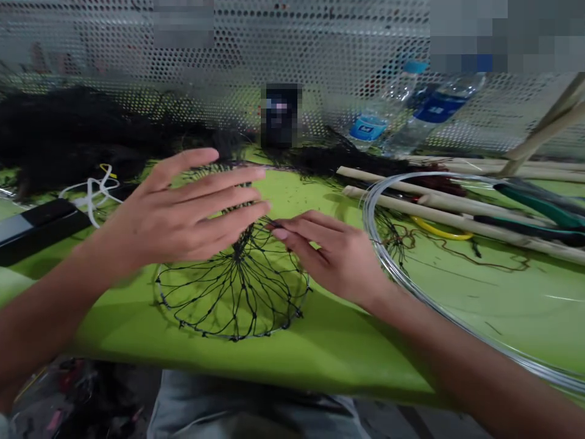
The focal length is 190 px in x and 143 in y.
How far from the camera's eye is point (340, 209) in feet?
1.34

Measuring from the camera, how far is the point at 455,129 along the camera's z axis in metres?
0.82

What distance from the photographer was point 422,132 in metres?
0.53

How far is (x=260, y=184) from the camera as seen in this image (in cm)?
41.3

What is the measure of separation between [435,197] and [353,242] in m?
0.32

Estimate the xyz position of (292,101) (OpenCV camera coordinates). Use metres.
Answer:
(-0.005, -0.371, 0.476)

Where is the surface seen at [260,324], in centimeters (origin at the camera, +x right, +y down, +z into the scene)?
(-3.8, 15.9, 22.0)

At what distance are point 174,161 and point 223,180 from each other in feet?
0.11

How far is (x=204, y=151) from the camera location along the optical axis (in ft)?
0.37

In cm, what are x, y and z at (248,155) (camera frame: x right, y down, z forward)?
(-11.2, -21.6, 47.9)

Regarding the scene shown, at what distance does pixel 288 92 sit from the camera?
0.47 m

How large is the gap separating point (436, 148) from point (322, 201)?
1.587 ft

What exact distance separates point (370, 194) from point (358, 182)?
0.08 metres

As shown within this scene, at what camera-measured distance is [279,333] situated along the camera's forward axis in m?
0.22

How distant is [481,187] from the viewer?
0.57 m

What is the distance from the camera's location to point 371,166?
1.736 feet

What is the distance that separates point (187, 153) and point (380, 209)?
1.275 ft

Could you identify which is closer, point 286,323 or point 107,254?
point 107,254

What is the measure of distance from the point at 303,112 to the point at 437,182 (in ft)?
1.20
